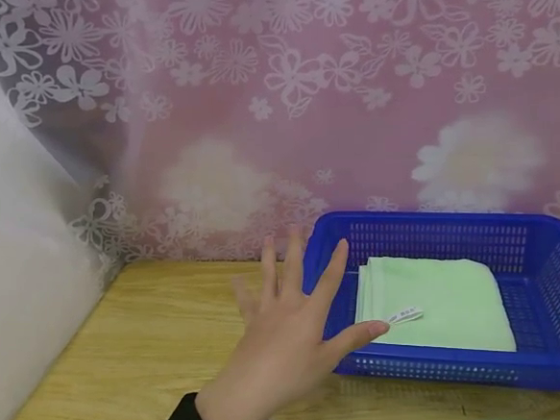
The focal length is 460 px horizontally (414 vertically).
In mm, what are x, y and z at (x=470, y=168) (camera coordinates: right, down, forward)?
(264, -63, 618)

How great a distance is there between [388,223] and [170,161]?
34.1 cm

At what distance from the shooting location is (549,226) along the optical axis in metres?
0.621

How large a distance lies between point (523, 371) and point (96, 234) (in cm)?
62.4

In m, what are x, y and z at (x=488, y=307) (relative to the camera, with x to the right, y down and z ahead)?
(0.264, 0.136, 0.578)

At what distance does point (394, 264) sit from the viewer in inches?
25.87

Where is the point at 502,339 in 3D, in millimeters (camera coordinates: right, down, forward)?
(255, 164, 525)

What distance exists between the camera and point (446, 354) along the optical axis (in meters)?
0.468

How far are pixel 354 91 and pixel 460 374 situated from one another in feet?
1.241

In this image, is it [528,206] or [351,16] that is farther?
[528,206]

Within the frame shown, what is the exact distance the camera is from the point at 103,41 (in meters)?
0.550

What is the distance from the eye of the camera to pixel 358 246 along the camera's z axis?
2.276 feet

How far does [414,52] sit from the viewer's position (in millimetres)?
517

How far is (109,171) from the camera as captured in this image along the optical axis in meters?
0.689

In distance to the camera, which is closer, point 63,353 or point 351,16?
point 351,16

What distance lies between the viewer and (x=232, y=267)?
0.784 metres

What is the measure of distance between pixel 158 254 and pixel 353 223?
34.4cm

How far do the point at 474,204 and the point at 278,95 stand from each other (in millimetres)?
335

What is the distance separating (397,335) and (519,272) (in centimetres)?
24.8

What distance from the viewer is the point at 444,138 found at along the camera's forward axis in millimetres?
593
